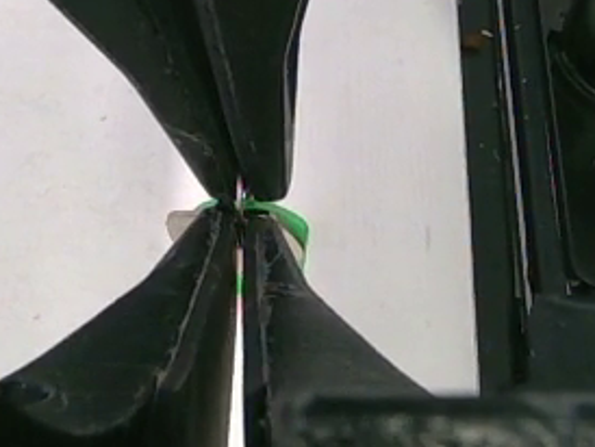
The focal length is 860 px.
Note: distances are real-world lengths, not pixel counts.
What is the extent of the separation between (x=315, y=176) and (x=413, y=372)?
82mm

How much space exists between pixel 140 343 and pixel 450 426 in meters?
0.060

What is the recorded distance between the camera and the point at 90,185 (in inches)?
12.89

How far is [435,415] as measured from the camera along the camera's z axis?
0.113 feet

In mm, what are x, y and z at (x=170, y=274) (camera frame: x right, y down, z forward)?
(-17, 7, 114)

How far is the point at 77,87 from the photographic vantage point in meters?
0.346

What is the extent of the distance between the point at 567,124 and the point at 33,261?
0.689ft

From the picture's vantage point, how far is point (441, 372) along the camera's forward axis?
30.1 centimetres

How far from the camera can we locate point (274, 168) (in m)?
0.135

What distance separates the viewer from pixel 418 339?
305 mm

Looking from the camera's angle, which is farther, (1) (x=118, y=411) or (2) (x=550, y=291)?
(2) (x=550, y=291)

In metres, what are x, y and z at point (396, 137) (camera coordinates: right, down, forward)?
(0.039, -0.034, 0.339)

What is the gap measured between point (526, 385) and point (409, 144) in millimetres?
100

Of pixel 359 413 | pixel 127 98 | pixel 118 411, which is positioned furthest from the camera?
pixel 127 98

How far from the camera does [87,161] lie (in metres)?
0.331

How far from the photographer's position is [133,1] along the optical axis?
0.101 meters

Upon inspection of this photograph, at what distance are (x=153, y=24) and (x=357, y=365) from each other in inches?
1.96

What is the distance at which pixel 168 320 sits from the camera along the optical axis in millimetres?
98

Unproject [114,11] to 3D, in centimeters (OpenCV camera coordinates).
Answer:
(-2.3, -2.6, 10.2)

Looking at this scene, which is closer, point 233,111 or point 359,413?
point 359,413

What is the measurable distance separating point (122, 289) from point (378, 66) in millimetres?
139

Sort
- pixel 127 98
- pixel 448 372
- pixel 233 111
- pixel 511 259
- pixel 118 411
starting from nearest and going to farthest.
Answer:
pixel 118 411
pixel 233 111
pixel 448 372
pixel 511 259
pixel 127 98

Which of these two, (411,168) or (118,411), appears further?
(411,168)
